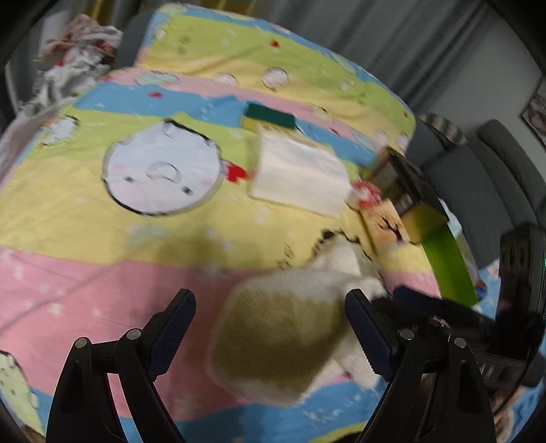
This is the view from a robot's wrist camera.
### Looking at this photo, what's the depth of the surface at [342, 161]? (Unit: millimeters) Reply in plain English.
The surface at [342, 161] appears at a camera distance of 391 millimeters.

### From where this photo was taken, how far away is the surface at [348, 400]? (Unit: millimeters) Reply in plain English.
From the lens, the surface at [348, 400] is about 139 millimeters away.

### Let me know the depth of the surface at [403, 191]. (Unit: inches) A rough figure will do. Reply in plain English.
The surface at [403, 191] has a depth from the camera of 11 inches.

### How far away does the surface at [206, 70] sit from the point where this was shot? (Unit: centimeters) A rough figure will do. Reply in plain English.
The surface at [206, 70] appears at a camera distance of 40 centimeters.

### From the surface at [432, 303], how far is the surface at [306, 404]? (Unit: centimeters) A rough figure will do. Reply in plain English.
The 3D distance between the surface at [432, 303] and the surface at [306, 404] comes to 15 centimeters.

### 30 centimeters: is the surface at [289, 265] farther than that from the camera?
No

